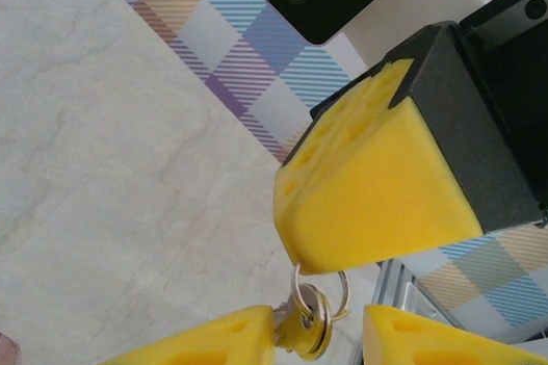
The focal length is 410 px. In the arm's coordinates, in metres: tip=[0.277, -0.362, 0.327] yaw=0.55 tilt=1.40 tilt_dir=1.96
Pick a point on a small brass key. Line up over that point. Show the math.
Small brass key: pixel (302, 330)
Where the gripper would land: (318, 326)
Offset right in the picture ≈ -0.003 m
Offset up in the picture ≈ -0.001 m
Picture right, in the arm's axes = (cos(yaw), sin(yaw)) = (cos(0.55), sin(0.55)) = (0.853, 0.523)
Picture up, in the arm's axes = (-sin(yaw), cos(yaw)) = (-0.523, 0.853)
Move = offset right · picture right + offset up · picture up = -0.003 · (0.853, 0.523) + (-0.001) · (-0.523, 0.853) = (-0.002, -0.002) m
New position = tip + move = (0.277, -0.362) + (-0.002, -0.002) = (0.275, -0.364) m
Distance to move = √((-0.002)² + (-0.002)²) = 0.003 m
Lined up before the move (within 0.02 m)? 0.003 < 0.02, so yes
